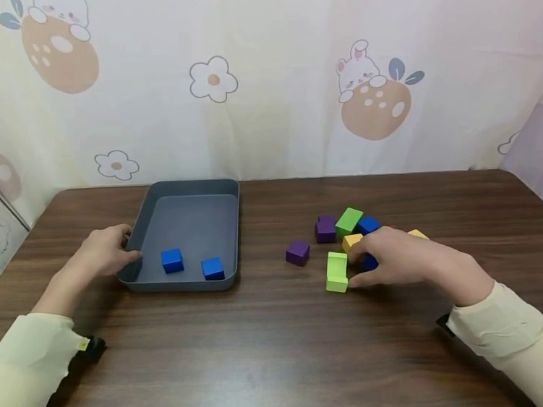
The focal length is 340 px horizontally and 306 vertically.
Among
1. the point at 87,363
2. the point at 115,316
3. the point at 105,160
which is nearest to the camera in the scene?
the point at 87,363

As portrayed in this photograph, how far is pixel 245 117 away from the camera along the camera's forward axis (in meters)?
0.639

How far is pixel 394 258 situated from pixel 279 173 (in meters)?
0.362

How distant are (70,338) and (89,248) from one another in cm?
12.8

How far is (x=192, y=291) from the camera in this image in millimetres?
525

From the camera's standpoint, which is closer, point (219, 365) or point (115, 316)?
point (219, 365)

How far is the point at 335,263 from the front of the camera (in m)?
0.545

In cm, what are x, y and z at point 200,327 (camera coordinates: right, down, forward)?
(-10.0, 19.5, 47.4)

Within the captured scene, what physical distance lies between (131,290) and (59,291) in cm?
13.0

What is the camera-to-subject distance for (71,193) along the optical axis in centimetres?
71.4

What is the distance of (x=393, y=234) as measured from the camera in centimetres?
45.9

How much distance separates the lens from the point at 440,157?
29.14 inches

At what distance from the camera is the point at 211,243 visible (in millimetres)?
603

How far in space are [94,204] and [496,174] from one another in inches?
34.08

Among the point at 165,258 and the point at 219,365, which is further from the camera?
the point at 165,258

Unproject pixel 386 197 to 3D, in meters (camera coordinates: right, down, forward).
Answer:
(0.227, -0.014, 0.689)

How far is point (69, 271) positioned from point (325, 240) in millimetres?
394

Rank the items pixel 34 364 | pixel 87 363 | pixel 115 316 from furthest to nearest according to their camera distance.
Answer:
pixel 115 316, pixel 87 363, pixel 34 364

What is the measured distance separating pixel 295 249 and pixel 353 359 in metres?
0.189

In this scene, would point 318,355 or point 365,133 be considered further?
point 365,133

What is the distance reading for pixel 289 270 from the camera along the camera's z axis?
1.830ft

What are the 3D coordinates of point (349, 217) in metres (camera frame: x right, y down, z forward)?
(0.138, 0.028, 0.609)

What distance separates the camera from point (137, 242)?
60.1 cm
